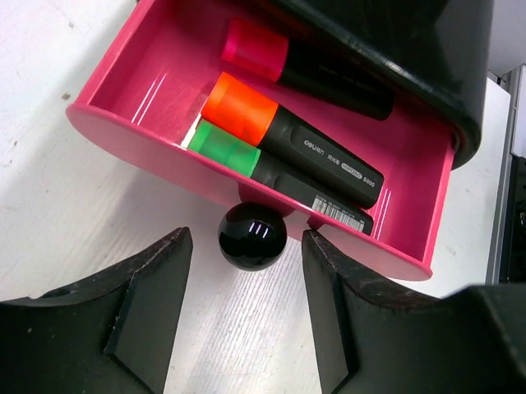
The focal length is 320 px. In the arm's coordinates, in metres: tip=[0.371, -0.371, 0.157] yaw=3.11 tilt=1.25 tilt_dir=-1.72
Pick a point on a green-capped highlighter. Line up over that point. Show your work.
Green-capped highlighter: pixel (210, 141)
Spot straight below the gripper: (245, 236)
Error right in the picture ≈ -0.019 m
Error up in the picture ≈ 0.042 m
Picture right, in the arm's axes = (cos(yaw), sin(yaw)) = (cos(3.11), sin(3.11)) = (-1.000, 0.032)
Picture up, in the arm's axes = (-sin(yaw), cos(yaw)) = (-0.032, -1.000)
Move = error right × picture right + error up × picture up = -0.019 × (-1.000, 0.032) + 0.042 × (-0.032, -1.000) = (0.018, -0.043) m
New position = tip + move = (0.371, -0.371) + (0.018, -0.043) = (0.389, -0.414) m
Distance to move = √(0.018² + (-0.043)²) = 0.047 m
Lined up to begin with (within 0.02 m)? 0.047 ≥ 0.02, so no
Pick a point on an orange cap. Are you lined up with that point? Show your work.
Orange cap: pixel (236, 108)
Spot straight below the gripper: (245, 236)
Error right in the picture ≈ -0.009 m
Error up in the picture ≈ 0.060 m
Picture right, in the arm's axes = (cos(yaw), sin(yaw)) = (cos(3.11), sin(3.11)) = (-1.000, 0.032)
Picture up, in the arm's axes = (-sin(yaw), cos(yaw)) = (-0.032, -1.000)
Move = error right × picture right + error up × picture up = -0.009 × (-1.000, 0.032) + 0.060 × (-0.032, -1.000) = (0.007, -0.060) m
New position = tip + move = (0.371, -0.371) + (0.007, -0.060) = (0.378, -0.431) m
Distance to move = √(0.007² + (-0.060)²) = 0.060 m
Lined up (within 0.02 m)? 0.060 ≥ 0.02, so no
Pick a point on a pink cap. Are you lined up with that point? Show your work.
Pink cap: pixel (255, 48)
Spot straight below the gripper: (245, 236)
Error right in the picture ≈ -0.002 m
Error up in the picture ≈ 0.094 m
Picture right, in the arm's axes = (cos(yaw), sin(yaw)) = (cos(3.11), sin(3.11)) = (-1.000, 0.032)
Picture up, in the arm's axes = (-sin(yaw), cos(yaw)) = (-0.032, -1.000)
Move = error right × picture right + error up × picture up = -0.002 × (-1.000, 0.032) + 0.094 × (-0.032, -1.000) = (-0.001, -0.094) m
New position = tip + move = (0.371, -0.371) + (-0.001, -0.094) = (0.370, -0.465) m
Distance to move = √((-0.001)² + (-0.094)²) = 0.094 m
Lined up (within 0.02 m)? 0.094 ≥ 0.02, so no
